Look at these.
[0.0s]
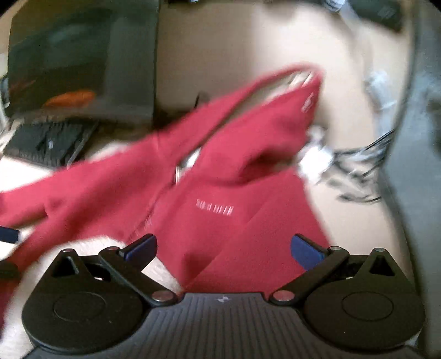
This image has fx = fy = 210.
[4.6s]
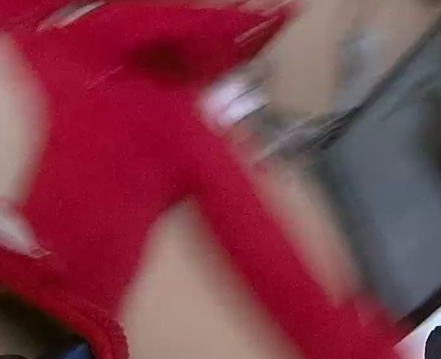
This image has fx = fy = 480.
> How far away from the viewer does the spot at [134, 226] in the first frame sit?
Depth: 223mm.
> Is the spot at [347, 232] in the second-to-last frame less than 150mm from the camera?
nope
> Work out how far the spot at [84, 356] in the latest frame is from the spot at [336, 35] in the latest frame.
They're about 598mm apart.
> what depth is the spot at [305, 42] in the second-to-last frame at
About 273mm.
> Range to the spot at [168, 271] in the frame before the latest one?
184mm.
